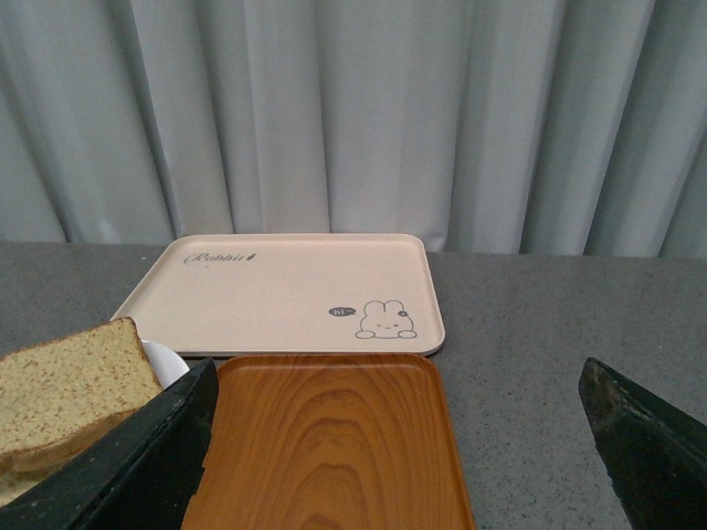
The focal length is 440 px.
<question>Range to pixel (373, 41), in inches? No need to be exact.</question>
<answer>Looks like 21 inches.</answer>
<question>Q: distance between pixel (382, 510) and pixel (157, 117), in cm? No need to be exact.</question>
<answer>The distance is about 52 centimetres.</answer>
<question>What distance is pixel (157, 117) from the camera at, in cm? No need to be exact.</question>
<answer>Roughly 56 centimetres.</answer>
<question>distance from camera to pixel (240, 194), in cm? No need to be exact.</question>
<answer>Approximately 65 centimetres.</answer>
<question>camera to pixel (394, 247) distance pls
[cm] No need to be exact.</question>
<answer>66 centimetres or so.</answer>
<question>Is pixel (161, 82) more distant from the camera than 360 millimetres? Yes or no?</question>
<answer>Yes.</answer>
